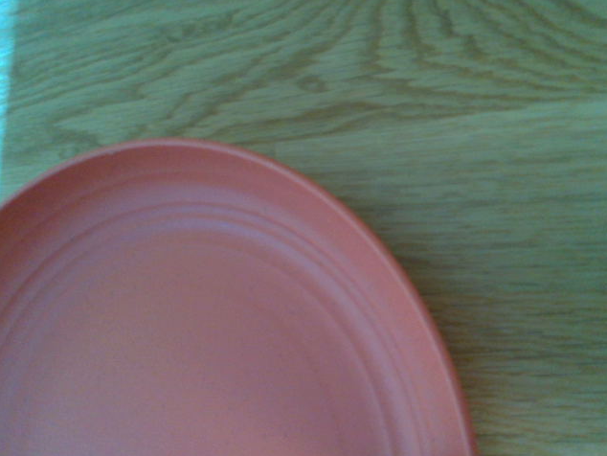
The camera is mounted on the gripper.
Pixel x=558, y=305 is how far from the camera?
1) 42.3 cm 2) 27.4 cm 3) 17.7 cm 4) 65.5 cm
3)
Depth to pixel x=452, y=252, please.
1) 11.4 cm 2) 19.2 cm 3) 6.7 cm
2)
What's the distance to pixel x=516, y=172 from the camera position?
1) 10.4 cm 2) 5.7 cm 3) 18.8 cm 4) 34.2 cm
3)
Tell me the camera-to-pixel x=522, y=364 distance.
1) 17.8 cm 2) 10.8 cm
1)
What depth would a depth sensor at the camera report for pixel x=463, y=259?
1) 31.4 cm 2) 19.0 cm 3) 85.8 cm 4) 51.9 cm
2)
